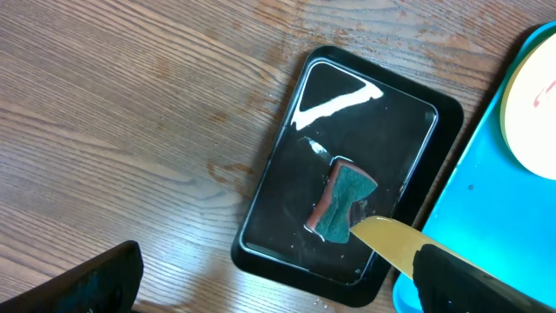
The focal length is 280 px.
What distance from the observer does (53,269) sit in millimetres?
360

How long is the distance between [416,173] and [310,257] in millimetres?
173

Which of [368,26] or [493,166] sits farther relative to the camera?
[493,166]

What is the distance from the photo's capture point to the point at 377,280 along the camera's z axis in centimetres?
36.1

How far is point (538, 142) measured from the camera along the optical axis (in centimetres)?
35.0

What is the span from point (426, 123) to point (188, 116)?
11.35 inches

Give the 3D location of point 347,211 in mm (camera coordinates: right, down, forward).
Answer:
(87, 69, 360)

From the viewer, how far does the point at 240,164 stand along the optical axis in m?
0.345

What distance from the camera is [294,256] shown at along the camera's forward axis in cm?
37.0

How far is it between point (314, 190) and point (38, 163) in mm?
334

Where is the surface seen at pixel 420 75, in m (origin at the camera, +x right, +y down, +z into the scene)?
(0.168, -0.098, 0.334)

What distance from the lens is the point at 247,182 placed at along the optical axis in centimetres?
35.0

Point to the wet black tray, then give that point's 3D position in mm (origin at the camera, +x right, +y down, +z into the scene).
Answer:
[260, 228], at (-24, 90, 360)

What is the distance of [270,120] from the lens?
0.337m

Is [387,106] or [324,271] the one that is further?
[324,271]

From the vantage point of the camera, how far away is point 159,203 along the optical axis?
13.78 inches

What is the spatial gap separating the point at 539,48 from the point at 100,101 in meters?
0.508
